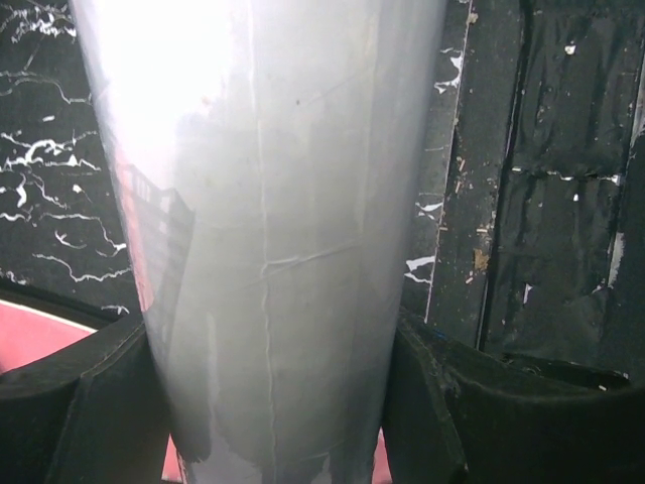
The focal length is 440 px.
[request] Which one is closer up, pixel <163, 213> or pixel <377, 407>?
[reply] Between pixel <163, 213> and pixel <377, 407>, the one more in the foreground is pixel <163, 213>.
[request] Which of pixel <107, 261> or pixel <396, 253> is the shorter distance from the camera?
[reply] Of pixel <107, 261> and pixel <396, 253>, the shallower in depth is pixel <396, 253>.
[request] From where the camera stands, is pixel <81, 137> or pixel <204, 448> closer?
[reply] Of the two, pixel <81, 137> and pixel <204, 448>, the one nearest the camera is pixel <204, 448>.
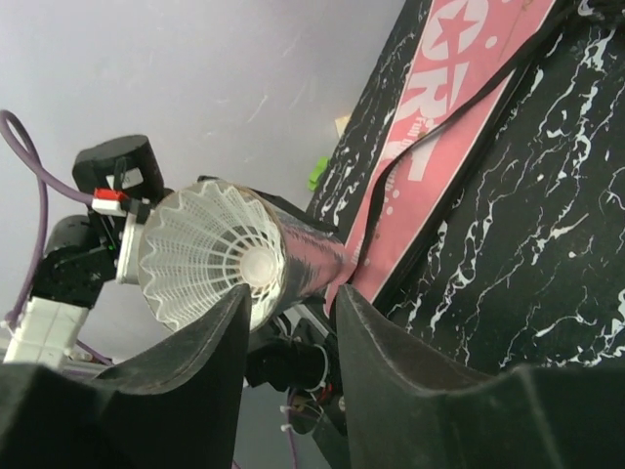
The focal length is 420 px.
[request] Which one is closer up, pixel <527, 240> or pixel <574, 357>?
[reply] Between pixel <527, 240> and pixel <574, 357>, the one more in the foreground is pixel <574, 357>.
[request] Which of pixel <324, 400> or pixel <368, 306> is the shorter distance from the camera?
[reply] Of pixel <324, 400> and pixel <368, 306>, the shallower in depth is pixel <368, 306>.
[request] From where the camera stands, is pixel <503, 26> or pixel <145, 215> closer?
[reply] Of the two, pixel <503, 26> and pixel <145, 215>, the one nearest the camera is pixel <145, 215>.
